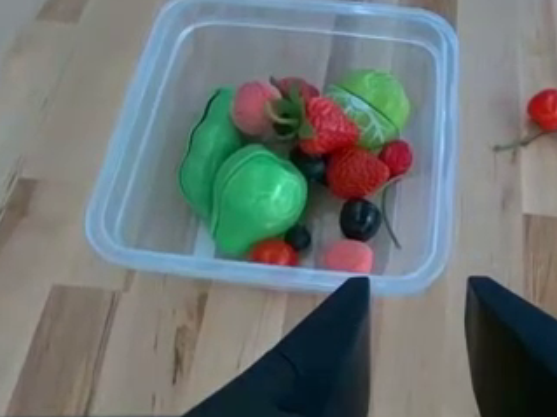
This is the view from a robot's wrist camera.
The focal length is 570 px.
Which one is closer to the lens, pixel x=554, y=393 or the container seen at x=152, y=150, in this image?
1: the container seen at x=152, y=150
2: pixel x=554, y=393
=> 2: pixel x=554, y=393
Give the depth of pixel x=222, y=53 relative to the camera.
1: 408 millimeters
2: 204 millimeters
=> 1: 408 millimeters
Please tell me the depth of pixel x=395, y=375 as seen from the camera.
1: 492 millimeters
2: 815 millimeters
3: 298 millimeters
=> 3: 298 millimeters
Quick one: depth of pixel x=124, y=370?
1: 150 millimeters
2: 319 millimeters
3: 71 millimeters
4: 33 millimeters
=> 2: 319 millimeters
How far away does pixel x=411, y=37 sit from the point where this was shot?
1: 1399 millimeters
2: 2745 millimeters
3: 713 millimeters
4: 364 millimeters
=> 4: 364 millimeters
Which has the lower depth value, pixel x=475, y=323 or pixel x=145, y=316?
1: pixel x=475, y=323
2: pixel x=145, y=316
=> 1: pixel x=475, y=323
